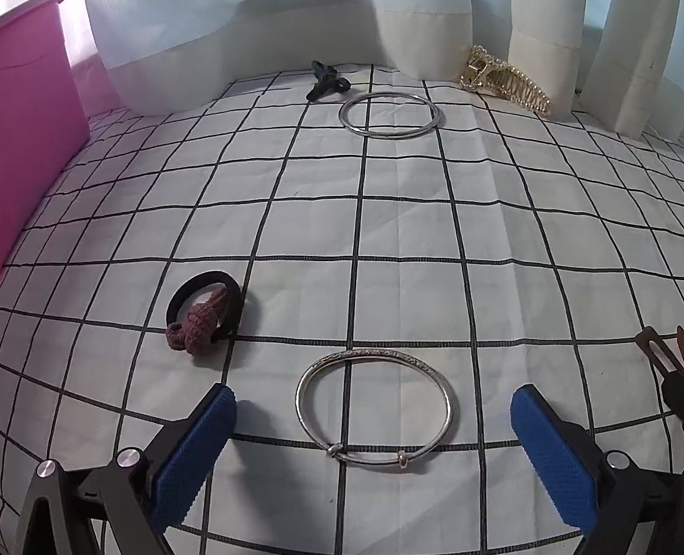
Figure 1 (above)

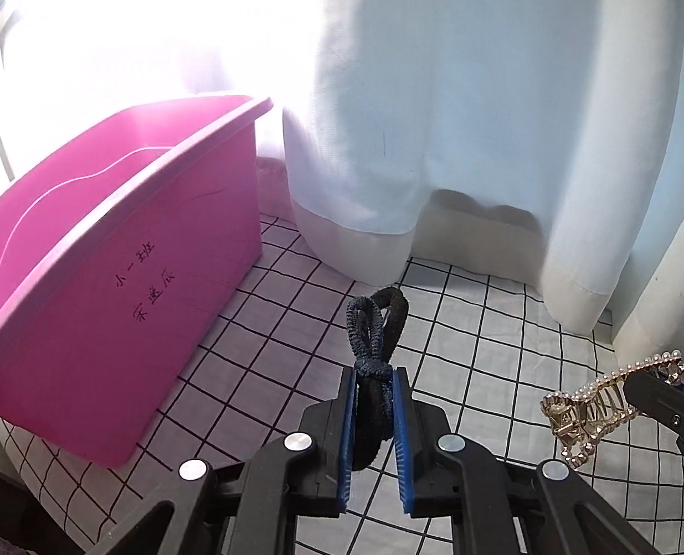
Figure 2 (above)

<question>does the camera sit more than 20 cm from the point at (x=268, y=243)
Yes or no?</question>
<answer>Yes</answer>
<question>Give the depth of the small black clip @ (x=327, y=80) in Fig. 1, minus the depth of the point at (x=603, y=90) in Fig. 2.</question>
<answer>7.8 cm</answer>
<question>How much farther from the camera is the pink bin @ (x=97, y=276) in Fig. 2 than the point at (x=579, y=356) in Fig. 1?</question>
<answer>5.2 cm</answer>
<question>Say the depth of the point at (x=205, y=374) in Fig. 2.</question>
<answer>28.5 cm</answer>
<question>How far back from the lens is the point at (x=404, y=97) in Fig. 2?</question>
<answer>23.4 cm</answer>
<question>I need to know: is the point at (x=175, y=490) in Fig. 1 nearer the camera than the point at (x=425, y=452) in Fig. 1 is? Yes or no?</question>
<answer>Yes</answer>
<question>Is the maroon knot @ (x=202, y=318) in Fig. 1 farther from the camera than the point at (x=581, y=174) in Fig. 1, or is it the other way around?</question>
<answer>The point at (x=581, y=174) in Fig. 1</answer>
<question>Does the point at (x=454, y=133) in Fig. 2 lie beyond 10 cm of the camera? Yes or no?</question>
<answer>Yes</answer>
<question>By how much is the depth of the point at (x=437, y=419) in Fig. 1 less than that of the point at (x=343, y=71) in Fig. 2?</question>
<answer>11.3 cm</answer>
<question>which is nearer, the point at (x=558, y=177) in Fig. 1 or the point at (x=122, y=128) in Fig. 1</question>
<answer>The point at (x=558, y=177) in Fig. 1</answer>
